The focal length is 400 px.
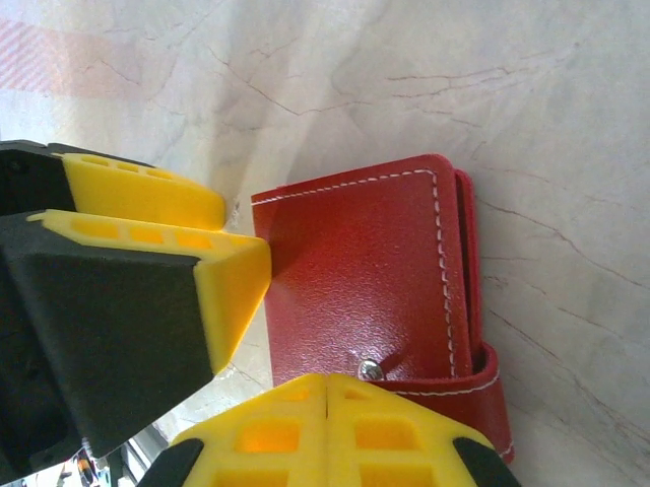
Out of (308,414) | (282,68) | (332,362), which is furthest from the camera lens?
(282,68)

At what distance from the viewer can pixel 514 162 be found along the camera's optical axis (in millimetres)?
88

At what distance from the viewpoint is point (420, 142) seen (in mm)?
103

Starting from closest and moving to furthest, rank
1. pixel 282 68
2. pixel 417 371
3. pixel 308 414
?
pixel 308 414 < pixel 417 371 < pixel 282 68

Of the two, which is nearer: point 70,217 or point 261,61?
point 70,217

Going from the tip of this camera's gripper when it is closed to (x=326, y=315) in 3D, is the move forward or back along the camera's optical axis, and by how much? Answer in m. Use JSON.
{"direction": "forward", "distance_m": 0.020}

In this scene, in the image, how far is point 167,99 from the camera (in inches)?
7.57

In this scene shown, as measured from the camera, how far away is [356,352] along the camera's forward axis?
106 mm

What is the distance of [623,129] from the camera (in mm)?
74

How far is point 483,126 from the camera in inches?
3.60

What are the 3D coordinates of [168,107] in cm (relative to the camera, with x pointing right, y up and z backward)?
(-7.4, 6.7, -19.3)

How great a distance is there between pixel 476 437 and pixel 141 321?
7.3 centimetres

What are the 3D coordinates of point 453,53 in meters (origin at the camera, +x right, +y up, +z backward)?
(0.031, 0.045, -0.094)

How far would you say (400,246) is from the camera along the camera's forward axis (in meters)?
0.09

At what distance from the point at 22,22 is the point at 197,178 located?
316 mm

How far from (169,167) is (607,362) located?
19.2 centimetres

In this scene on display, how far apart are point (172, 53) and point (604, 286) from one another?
0.19 m

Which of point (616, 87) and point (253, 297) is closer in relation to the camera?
point (616, 87)

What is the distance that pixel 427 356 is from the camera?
9.1cm

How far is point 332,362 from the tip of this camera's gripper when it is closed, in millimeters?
21

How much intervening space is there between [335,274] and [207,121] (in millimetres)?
102

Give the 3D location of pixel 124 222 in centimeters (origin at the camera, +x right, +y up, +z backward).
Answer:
(-5.0, 0.6, -10.2)

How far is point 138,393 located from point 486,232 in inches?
3.69

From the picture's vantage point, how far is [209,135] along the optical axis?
0.17 meters

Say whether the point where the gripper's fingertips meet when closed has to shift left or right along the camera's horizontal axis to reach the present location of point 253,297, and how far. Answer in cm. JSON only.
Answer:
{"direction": "left", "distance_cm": 2.1}

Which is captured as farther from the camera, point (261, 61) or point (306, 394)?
point (261, 61)

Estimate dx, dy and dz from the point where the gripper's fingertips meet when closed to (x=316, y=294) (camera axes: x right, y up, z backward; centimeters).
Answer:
(-0.3, 2.1, -2.2)
